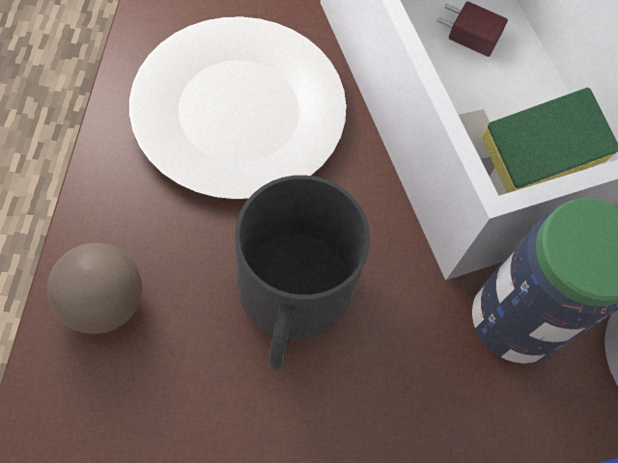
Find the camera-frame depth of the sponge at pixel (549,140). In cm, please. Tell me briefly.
It's 56 cm away.
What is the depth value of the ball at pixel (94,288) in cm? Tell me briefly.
Roughly 50 cm.
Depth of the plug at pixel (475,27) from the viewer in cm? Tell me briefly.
Roughly 66 cm.
